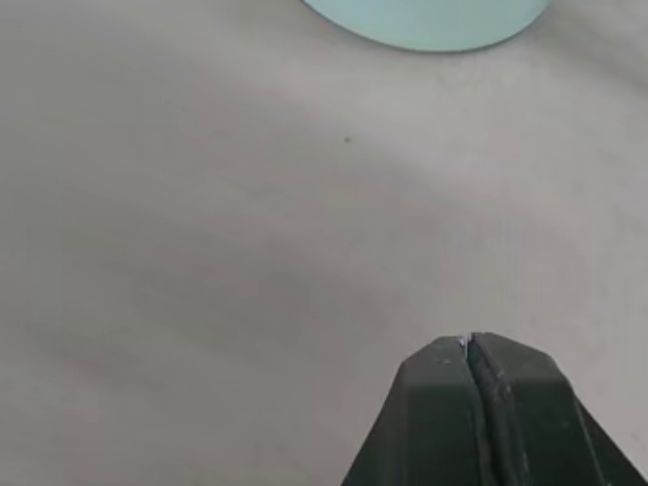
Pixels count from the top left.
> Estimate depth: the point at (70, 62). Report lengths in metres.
Around 0.17 metres
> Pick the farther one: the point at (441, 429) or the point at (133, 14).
The point at (133, 14)
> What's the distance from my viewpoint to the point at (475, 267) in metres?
Around 0.15 metres
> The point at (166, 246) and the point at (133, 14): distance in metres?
Around 0.06 metres
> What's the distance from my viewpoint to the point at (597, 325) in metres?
Around 0.15 metres
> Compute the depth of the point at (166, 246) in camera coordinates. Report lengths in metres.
Around 0.15 metres
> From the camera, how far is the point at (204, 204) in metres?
Around 0.15 metres
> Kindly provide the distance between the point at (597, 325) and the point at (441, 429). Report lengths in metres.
Around 0.09 metres
